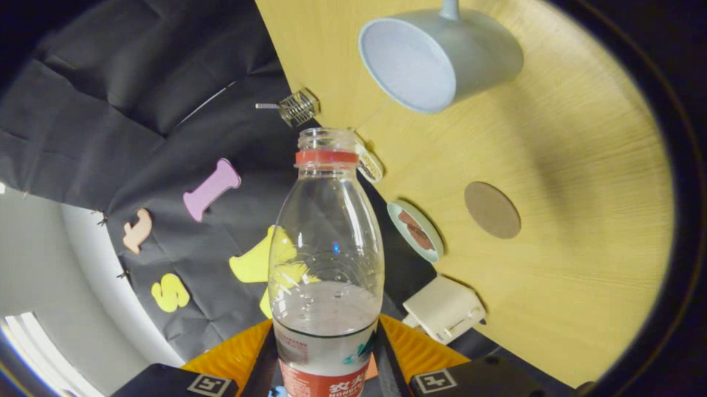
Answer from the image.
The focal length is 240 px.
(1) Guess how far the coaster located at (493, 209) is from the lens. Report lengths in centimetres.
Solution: The camera is 28.7 centimetres from the coaster located at (493, 209).
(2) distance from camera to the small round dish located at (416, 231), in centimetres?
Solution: Close to 56.2 centimetres.
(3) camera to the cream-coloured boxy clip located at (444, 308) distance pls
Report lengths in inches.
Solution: I'd estimate 19.9 inches.
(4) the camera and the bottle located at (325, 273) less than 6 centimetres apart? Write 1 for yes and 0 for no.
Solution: 0
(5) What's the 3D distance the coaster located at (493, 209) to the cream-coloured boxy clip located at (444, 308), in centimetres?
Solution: My estimate is 37.1 centimetres.
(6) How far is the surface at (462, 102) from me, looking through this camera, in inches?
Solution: Estimated at 8.4 inches.
